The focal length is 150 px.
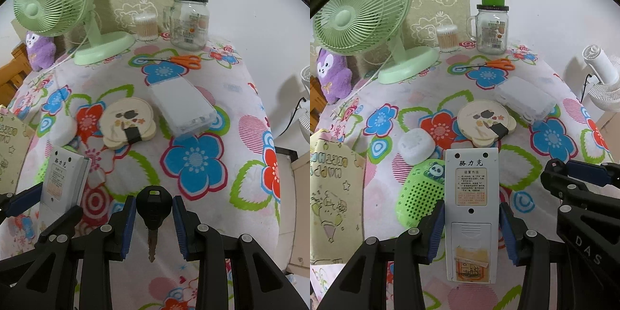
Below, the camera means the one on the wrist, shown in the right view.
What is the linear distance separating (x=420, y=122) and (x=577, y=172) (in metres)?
0.22

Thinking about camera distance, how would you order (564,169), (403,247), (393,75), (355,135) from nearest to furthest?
(403,247)
(564,169)
(355,135)
(393,75)

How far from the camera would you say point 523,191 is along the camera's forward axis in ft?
0.51

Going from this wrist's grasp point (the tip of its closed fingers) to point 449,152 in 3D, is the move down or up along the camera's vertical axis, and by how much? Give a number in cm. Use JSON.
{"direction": "up", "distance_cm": 4.7}

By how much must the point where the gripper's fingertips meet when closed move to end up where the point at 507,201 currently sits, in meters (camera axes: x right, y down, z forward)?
(0.042, 0.006, 0.025)

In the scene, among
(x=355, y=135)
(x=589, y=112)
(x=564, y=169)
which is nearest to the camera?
(x=564, y=169)

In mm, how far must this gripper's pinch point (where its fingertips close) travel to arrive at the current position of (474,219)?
24

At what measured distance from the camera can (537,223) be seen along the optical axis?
0.14 meters

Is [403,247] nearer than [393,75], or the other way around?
[403,247]

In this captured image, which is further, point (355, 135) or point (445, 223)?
point (355, 135)

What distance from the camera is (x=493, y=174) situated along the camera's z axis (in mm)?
110

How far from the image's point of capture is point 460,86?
0.809ft

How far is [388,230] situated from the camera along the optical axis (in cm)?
14.6

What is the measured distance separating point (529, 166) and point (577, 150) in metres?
0.09

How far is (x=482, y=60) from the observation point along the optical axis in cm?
28.9

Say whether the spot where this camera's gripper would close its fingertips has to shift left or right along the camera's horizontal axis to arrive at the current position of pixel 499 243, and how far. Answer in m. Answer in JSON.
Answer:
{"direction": "right", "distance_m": 0.031}

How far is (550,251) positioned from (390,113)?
28.6 cm

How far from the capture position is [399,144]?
6.94 inches

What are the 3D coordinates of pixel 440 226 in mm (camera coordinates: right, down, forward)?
(-18, 50, 94)

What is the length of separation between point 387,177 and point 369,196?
42 millimetres

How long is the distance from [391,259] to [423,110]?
0.21m

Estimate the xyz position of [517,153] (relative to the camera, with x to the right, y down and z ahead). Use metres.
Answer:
(0.066, -0.002, 0.177)

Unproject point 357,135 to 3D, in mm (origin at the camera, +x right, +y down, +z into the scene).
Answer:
(-207, -42, 223)

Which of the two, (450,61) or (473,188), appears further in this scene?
(450,61)

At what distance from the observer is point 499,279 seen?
112mm

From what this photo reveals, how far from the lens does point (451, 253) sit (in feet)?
0.32

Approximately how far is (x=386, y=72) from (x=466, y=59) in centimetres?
19.7
